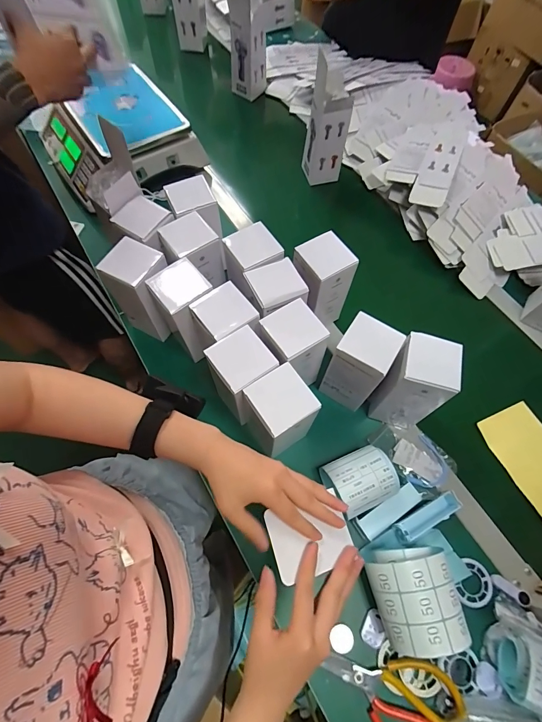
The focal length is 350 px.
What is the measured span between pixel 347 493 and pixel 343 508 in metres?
0.11

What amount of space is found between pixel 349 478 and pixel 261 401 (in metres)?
0.17

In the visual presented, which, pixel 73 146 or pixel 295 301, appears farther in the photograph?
pixel 73 146

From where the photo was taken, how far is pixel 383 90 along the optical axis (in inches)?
34.10

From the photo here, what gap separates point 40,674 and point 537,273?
89.8 centimetres

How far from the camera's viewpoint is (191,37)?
1.03 meters

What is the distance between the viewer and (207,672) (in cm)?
36.3

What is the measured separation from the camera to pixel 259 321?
47.2 cm

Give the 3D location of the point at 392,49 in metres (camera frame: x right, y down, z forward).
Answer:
(0.412, -1.054, 1.185)

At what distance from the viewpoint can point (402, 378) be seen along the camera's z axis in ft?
1.47

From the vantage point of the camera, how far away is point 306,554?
333 millimetres

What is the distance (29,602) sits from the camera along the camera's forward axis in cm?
17.9

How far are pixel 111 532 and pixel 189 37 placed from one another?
1322 mm

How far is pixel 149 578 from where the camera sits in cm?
29.2

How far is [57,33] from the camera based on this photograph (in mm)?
510

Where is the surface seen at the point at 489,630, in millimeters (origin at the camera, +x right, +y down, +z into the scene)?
(286, 354, 459)

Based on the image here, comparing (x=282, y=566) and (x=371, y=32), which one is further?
(x=371, y=32)

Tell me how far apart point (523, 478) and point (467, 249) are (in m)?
0.44

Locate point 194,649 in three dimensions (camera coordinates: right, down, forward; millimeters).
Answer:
(-76, 289, 350)

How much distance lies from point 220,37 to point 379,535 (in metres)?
1.48

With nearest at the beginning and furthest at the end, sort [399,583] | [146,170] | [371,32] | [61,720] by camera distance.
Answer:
1. [61,720]
2. [399,583]
3. [146,170]
4. [371,32]

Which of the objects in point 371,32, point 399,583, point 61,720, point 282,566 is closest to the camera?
point 61,720

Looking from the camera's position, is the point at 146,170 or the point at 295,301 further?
the point at 146,170
